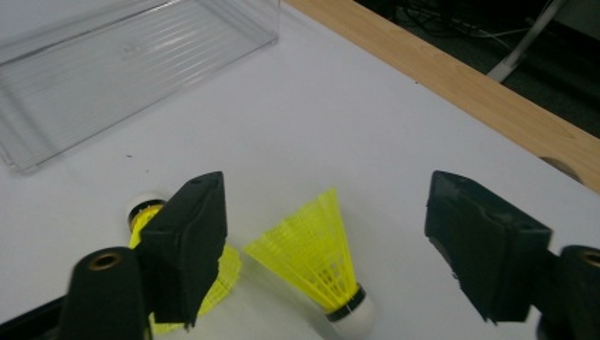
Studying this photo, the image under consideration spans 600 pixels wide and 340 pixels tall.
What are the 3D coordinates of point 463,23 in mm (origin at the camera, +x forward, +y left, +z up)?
(1507, -809, 722)

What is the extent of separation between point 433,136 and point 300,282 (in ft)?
0.587

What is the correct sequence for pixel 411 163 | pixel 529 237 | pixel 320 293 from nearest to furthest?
pixel 529 237 < pixel 320 293 < pixel 411 163

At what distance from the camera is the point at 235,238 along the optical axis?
0.207 m

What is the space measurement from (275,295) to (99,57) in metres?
0.266

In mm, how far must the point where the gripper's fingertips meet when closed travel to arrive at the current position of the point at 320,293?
80

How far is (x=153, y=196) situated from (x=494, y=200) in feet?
0.668

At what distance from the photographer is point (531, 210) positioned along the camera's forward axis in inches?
9.45

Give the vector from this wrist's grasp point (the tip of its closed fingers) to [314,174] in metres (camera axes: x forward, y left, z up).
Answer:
(0.126, -0.003, 0.003)

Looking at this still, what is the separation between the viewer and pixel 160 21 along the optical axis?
31.8cm

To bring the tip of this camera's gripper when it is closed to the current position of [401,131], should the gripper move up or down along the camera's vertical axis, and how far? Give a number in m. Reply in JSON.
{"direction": "up", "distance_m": 0.041}

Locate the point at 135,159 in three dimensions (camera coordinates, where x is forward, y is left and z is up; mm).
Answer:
(231, 124, 8)

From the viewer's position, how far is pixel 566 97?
1.331 m

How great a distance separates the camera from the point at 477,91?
336 mm

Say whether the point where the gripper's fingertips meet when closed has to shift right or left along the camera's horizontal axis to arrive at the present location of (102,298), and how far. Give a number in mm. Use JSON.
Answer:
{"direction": "left", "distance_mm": 43}

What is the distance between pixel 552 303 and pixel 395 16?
5.389ft

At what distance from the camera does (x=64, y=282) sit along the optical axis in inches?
7.20

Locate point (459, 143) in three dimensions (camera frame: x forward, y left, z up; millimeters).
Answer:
(268, -140, 23)

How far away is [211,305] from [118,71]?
222mm

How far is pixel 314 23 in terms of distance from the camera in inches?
13.37

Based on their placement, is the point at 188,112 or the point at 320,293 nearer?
the point at 320,293

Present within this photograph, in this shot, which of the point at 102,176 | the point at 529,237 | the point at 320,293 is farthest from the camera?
the point at 102,176

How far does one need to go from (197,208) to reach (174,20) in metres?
0.315

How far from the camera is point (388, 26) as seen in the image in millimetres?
384

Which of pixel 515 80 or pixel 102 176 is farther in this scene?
pixel 515 80

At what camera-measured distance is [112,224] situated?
0.204 meters

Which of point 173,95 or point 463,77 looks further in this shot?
point 463,77
